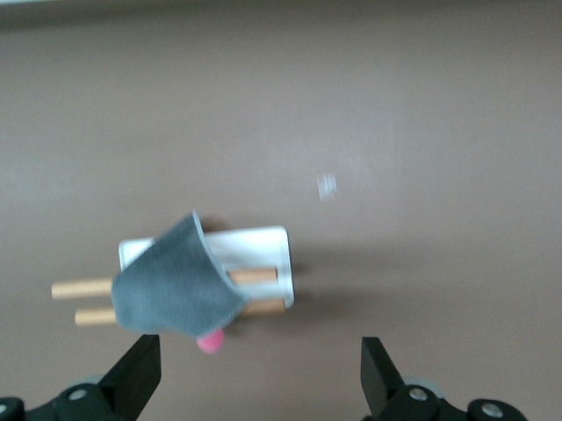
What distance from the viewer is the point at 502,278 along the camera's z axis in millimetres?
436

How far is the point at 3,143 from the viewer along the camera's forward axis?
1.638 feet

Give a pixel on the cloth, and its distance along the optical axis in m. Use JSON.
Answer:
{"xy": [172, 289], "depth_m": 0.339}

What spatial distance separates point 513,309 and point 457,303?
7.0 cm

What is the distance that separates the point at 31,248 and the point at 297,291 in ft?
1.312

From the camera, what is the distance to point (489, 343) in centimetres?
44.1

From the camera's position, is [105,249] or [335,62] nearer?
[335,62]

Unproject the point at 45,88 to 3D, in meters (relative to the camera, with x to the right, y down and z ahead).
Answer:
(-0.346, -0.183, 0.489)

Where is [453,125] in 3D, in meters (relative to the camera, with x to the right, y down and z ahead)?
(0.218, -0.114, 0.434)

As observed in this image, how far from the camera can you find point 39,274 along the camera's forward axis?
1.648 ft

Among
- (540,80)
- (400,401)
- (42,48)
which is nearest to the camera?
(400,401)

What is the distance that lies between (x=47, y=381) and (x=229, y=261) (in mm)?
340

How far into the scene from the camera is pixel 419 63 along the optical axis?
0.435 meters

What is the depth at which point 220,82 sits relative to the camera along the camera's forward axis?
0.462 m

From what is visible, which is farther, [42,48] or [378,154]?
[42,48]

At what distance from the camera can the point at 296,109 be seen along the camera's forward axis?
453 mm

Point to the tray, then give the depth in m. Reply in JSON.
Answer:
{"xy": [262, 245], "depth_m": 0.463}

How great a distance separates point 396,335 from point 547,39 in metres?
0.418

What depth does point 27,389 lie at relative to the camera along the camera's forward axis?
513mm
